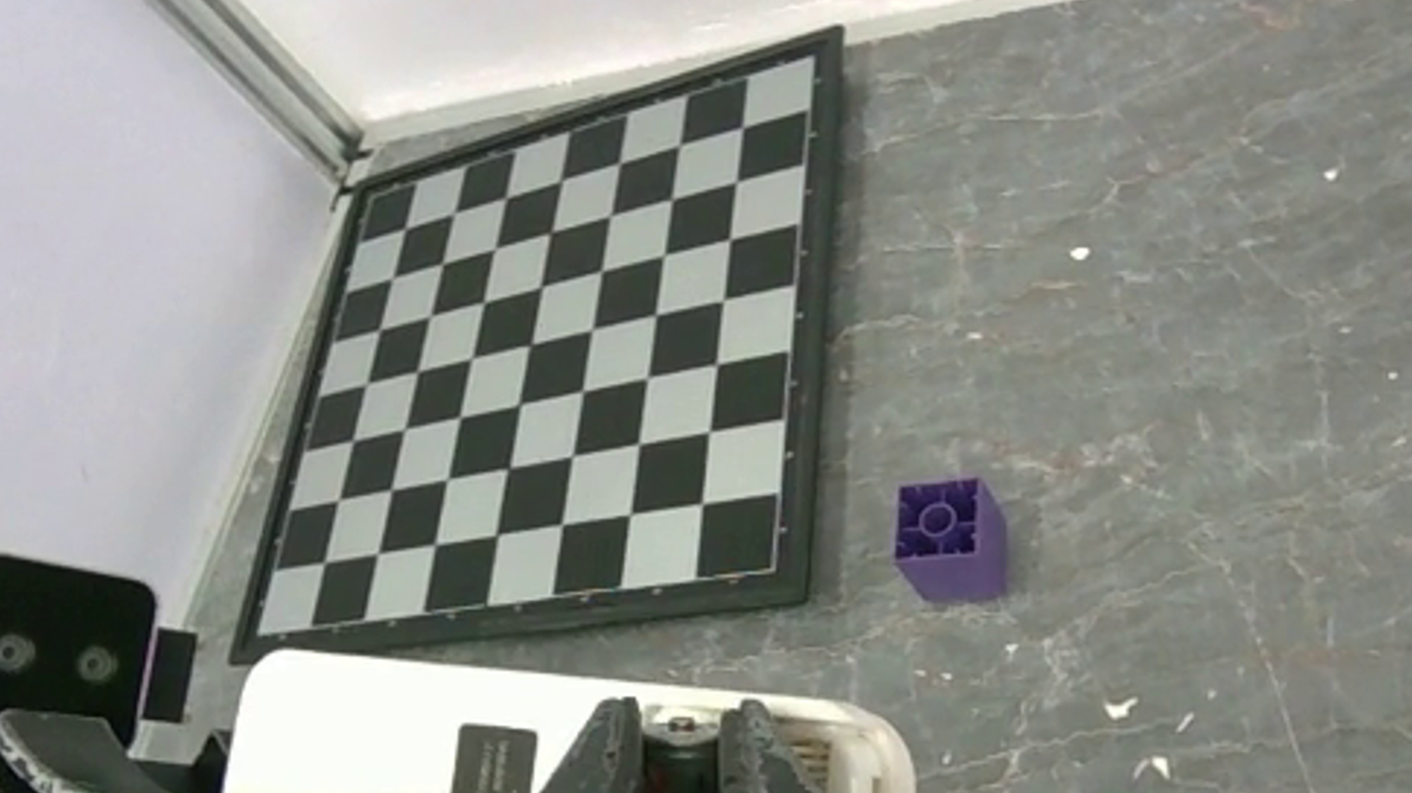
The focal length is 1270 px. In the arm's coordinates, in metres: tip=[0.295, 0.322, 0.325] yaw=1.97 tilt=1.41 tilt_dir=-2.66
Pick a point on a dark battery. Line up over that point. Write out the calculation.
Dark battery: at (681, 741)
Spot straight below the gripper: (683, 725)
Gap right in the picture ≈ 0.006 m
Gap up in the picture ≈ -0.008 m
Picture right, in the arm's axes = (cos(yaw), sin(yaw)) = (cos(1.97), sin(1.97)) = (-0.389, 0.921)
Picture up, in the arm's axes = (-sin(yaw), cos(yaw)) = (-0.921, -0.389)
Move = gap right × picture right + gap up × picture up = 0.006 × (-0.389, 0.921) + (-0.008) × (-0.921, -0.389) = (0.005, 0.009) m
Target = tip + move = (0.295, 0.322) + (0.005, 0.009) = (0.300, 0.331) m
Distance to move = √(0.005² + 0.009²) = 0.010 m
Lined up before the move (within 0.02 m)? 0.010 < 0.02, so yes
